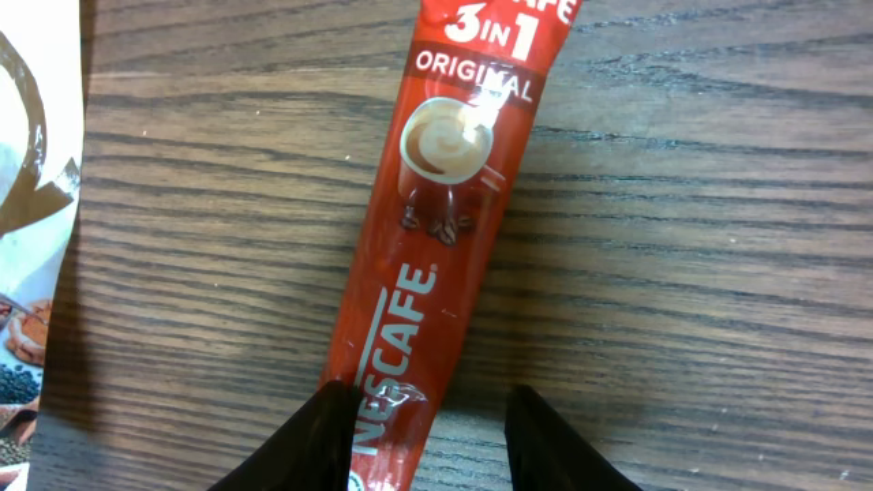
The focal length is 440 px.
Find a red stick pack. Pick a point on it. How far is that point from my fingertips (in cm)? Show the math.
Where the fingertips would meet: at (431, 406), depth ≈ 9.5 cm
Red stick pack: at (486, 42), depth ≈ 8.5 cm
Forward = object depth - fingertip depth = 8.5 - 9.5 = -1.0 cm
Right of the fingertips ≈ 1.1 cm
Down from the fingertips ≈ -7.3 cm
Total distance = sqrt(forward^2 + right^2 + down^2) = sqrt((-1.0)^2 + 1.1^2 + (-7.3)^2) = 7.4 cm
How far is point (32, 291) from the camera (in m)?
0.111
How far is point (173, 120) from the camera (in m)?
0.113
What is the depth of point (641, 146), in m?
0.093
